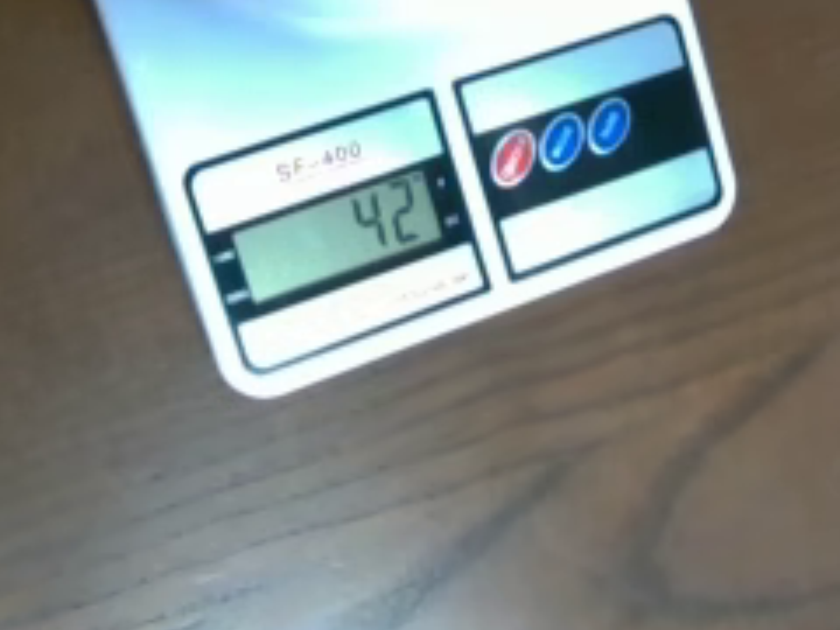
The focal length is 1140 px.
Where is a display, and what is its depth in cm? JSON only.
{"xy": [351, 232], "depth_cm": 29.1}
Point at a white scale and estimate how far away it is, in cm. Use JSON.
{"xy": [428, 117], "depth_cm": 29.4}
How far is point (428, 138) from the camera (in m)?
0.294
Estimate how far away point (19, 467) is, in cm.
28.5
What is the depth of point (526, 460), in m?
0.316
